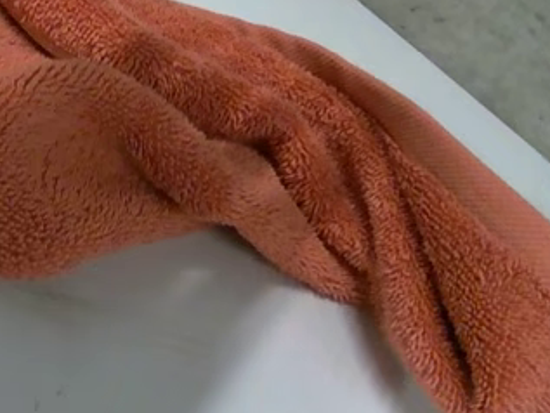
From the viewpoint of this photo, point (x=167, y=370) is 18.5 cm away.
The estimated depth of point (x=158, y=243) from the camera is 21.2 cm.
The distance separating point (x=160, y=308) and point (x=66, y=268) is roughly 3.1 cm.
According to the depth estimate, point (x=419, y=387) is 24.9 cm from the camera.
